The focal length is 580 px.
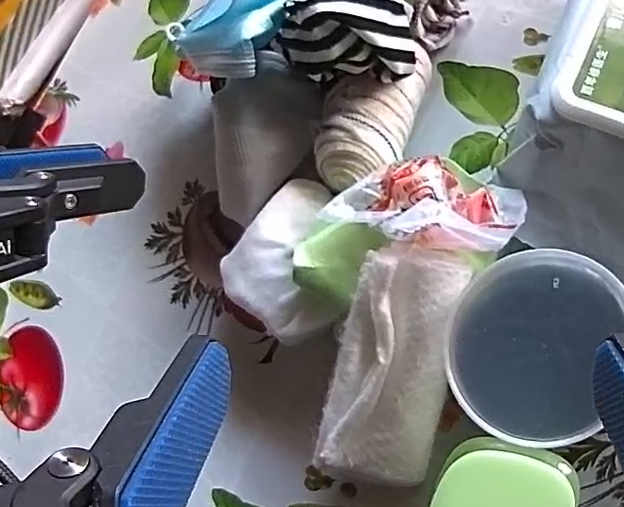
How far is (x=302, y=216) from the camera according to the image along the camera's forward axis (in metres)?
0.259

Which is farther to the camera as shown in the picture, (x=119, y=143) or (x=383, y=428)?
(x=119, y=143)

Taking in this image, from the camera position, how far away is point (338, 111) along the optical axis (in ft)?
0.843

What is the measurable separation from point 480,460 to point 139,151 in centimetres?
27.6

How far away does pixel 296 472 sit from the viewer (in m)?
0.262

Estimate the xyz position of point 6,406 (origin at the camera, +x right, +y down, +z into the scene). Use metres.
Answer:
(-0.205, 0.104, 0.339)

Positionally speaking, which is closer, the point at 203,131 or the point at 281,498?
the point at 281,498

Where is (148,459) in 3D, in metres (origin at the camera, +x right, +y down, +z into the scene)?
(-0.028, 0.034, 0.090)

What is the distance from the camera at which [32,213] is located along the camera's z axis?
144 millimetres

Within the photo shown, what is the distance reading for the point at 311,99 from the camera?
0.280 meters

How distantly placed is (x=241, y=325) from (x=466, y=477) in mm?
148

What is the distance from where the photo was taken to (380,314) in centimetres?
22.0

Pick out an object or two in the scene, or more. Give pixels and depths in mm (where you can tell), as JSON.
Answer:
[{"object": "lime green cloth", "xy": [338, 255], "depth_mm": 236}, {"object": "black-and-white striped cloth", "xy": [347, 38], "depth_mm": 224}, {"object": "beige striped rolled sock", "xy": [366, 123], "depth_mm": 247}, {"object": "cream rolled towel", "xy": [385, 378], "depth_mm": 223}, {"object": "clear round lidded tub", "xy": [541, 350]}]

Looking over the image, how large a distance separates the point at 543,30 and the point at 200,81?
21.2cm

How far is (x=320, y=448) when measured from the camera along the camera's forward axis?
9.22 inches

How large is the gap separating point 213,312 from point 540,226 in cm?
17.0

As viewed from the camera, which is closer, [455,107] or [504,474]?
[504,474]

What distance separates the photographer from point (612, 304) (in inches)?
7.11
